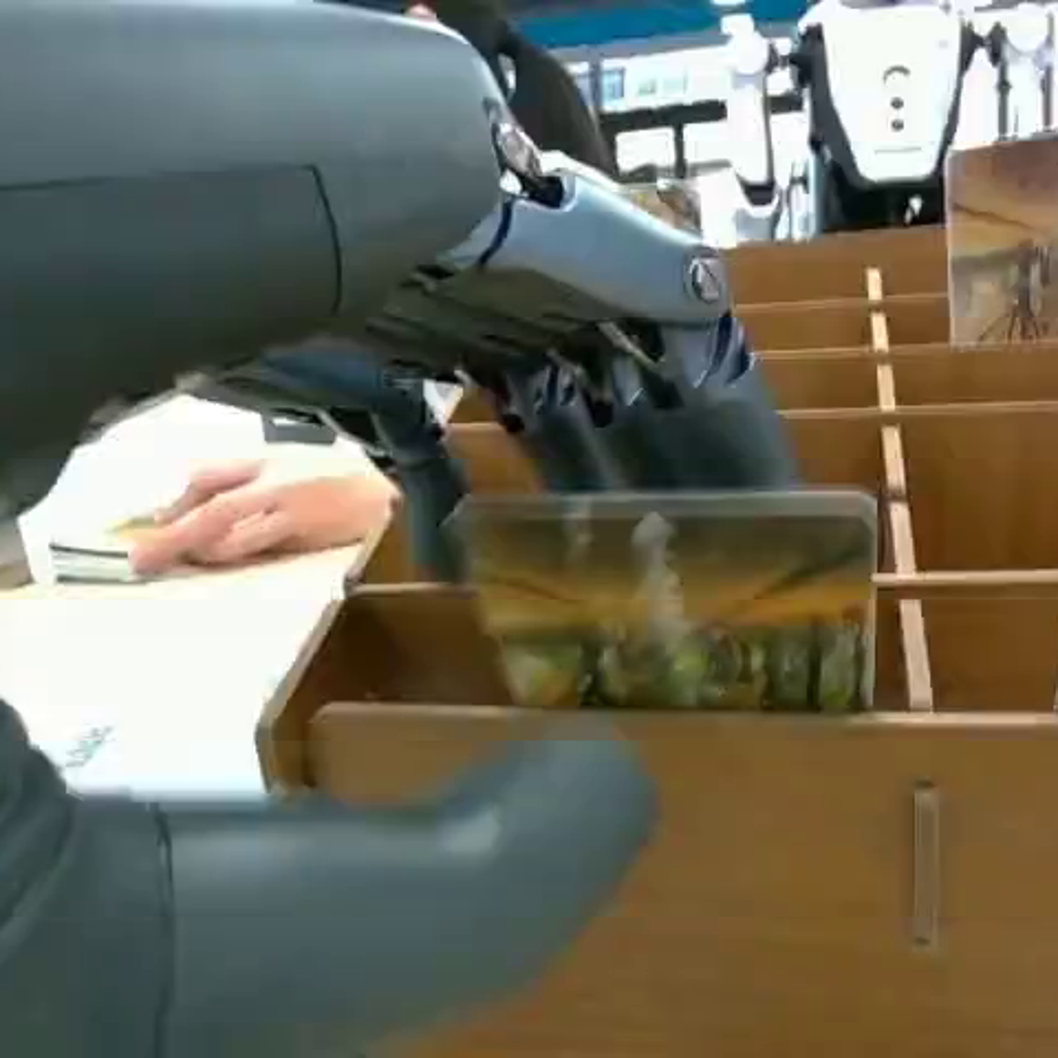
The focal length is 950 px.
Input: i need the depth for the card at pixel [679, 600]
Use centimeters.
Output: Somewhere near 12.9 cm.
